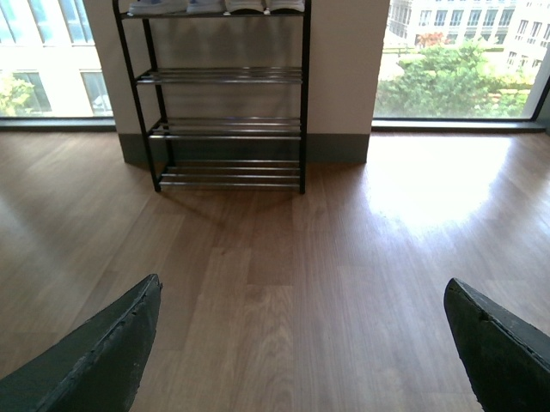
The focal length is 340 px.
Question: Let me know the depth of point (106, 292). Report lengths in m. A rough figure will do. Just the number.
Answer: 0.78

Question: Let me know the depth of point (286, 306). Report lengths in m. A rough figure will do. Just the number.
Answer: 0.75

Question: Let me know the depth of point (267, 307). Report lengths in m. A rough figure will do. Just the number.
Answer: 0.74

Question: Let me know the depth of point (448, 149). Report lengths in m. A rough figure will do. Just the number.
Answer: 1.38

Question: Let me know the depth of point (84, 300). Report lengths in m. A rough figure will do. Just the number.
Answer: 0.76

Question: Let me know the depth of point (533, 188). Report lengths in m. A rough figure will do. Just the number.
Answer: 1.14

